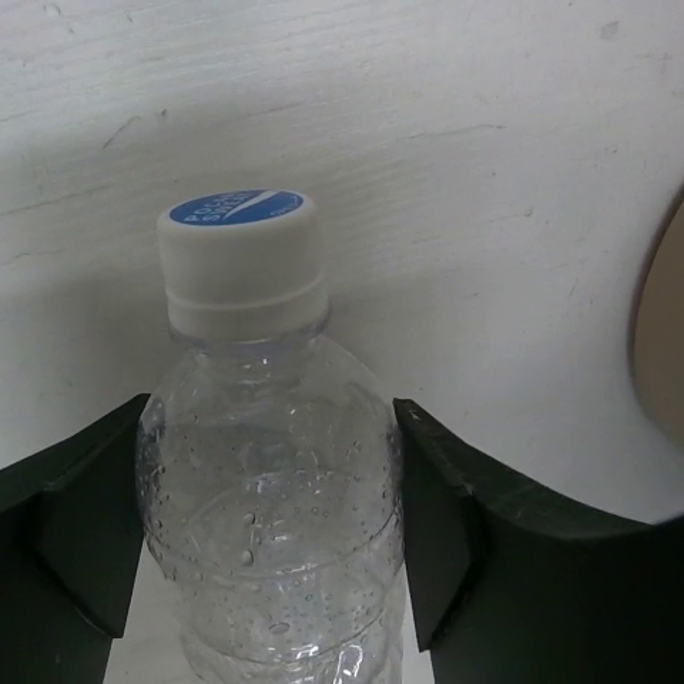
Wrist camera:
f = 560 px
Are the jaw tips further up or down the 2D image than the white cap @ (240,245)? down
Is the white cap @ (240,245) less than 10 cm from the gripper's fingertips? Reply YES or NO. YES
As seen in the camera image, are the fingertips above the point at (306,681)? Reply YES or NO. YES
